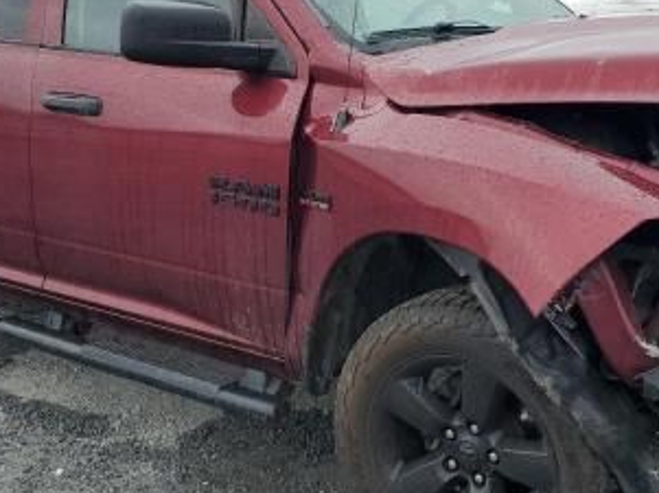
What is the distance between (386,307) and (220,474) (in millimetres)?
881

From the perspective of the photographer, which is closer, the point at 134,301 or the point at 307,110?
the point at 307,110

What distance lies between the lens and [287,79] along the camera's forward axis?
3014mm

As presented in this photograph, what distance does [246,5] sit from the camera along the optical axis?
3.14 meters

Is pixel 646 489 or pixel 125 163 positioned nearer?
pixel 646 489

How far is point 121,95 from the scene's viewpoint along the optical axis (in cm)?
330

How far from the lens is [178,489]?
3.48 meters

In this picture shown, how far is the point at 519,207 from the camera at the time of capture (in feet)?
8.28

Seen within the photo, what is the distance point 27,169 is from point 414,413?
159 centimetres

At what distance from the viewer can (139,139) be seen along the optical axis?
10.6 ft

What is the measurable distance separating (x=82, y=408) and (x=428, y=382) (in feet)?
5.69

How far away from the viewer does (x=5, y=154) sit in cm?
362

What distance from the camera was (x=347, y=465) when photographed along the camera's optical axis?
3043mm

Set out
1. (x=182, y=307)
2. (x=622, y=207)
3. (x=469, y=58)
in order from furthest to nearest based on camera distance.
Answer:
(x=182, y=307)
(x=469, y=58)
(x=622, y=207)

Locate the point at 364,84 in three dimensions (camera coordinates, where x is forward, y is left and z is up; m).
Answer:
(2.91, -0.09, 0.44)

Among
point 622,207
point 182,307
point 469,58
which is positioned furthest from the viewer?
point 182,307

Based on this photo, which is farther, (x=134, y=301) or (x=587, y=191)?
(x=134, y=301)

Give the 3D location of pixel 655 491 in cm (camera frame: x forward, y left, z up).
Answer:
(262, -78, -59)

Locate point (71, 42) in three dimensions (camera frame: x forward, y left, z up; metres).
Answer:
(3.53, 0.87, 0.68)

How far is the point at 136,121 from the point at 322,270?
2.56ft

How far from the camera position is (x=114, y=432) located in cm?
390

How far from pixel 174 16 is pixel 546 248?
1.19m

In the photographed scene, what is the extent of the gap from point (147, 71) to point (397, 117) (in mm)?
894
